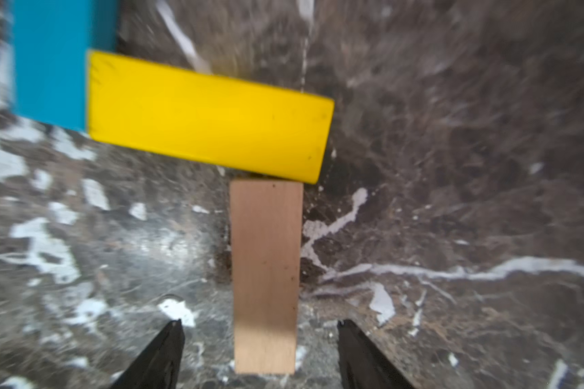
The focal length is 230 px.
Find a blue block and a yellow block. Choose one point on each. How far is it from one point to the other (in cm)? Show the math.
Blue block: at (59, 28), depth ≈ 7.9 cm
Yellow block: at (163, 109), depth ≈ 8.5 cm
Offset in the image plane ≈ 4.1 cm
Depth offset = 8.5 - 7.9 = 0.6 cm
Straight-line distance = √(offset in the image plane² + depth offset²) = √(4.1² + 0.6²) = 4.1 cm
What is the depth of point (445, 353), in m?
0.125
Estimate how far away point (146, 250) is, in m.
0.114
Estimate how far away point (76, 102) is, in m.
0.085
